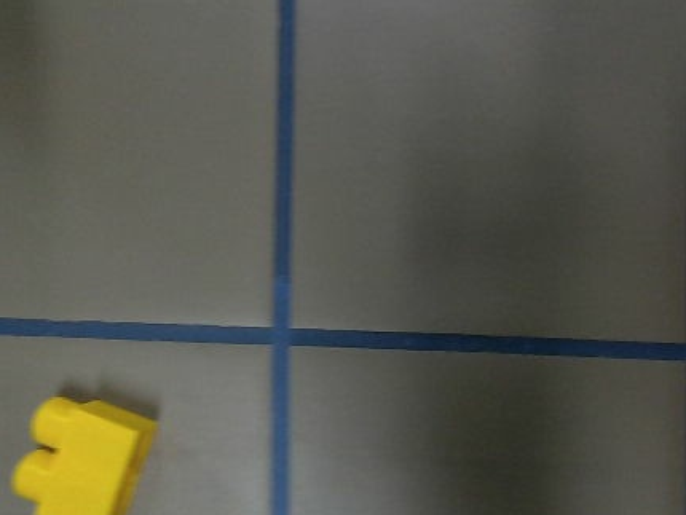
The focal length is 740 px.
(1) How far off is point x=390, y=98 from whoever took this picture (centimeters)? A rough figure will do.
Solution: about 44 cm
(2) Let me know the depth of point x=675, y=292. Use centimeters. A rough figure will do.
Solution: about 42 cm
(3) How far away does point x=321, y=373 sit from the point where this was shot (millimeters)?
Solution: about 433 mm
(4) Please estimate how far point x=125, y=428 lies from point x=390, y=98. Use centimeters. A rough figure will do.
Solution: about 24 cm
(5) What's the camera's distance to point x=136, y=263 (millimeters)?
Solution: about 442 mm
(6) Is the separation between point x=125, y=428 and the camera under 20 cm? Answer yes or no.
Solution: no
